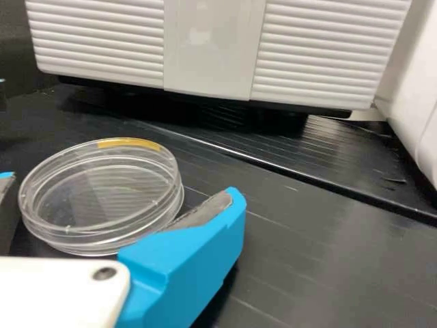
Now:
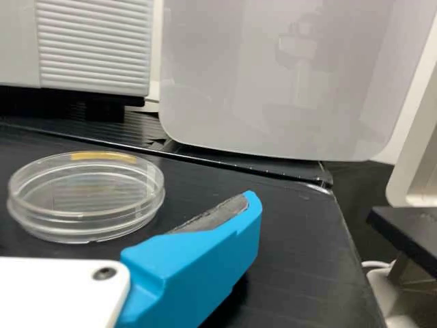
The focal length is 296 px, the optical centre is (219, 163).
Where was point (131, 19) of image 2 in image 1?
[379, 18]
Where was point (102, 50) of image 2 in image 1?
[328, 59]
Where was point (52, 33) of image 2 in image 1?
[278, 38]
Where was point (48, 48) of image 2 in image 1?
[269, 56]
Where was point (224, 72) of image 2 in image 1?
out of view
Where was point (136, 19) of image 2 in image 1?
[386, 18]
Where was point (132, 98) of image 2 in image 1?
[338, 112]
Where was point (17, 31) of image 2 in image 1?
[240, 36]
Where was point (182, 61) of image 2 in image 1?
out of view
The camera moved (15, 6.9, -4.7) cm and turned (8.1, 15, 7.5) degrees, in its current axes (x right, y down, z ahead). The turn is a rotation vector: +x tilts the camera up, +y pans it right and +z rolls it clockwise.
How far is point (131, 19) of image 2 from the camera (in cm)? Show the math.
In image 1: (379, 18)
Lens distortion: small
Without the rotation = (379, 18) rotated by (-8.1, -15, -7.5) degrees = (269, 65)
Shift in x = 269 - 131 = 138 px
Pixels from centre = 269 - 219 = 50 px
Depth = (focal length * move right - pixels from centre * move ahead) / shift = (296 * 15 - 50 * (-4.7)) / 138 = (4440 - (-235)) / 138 = 4675 / 138 = 33.9 cm
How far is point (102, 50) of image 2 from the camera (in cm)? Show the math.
In image 1: (328, 59)
Lens distortion: small
Without the rotation = (328, 59) rotated by (-8.1, -15, -7.5) degrees = (233, 101)
Shift in x = 233 - 102 = 131 px
Pixels from centre = 233 - 219 = 14 px
Depth = (focal length * move right - pixels from centre * move ahead) / shift = (296 * 15 - 14 * (-4.7)) / 131 = (4440 - (-65.8)) / 131 = 4505.8 / 131 = 34.4 cm
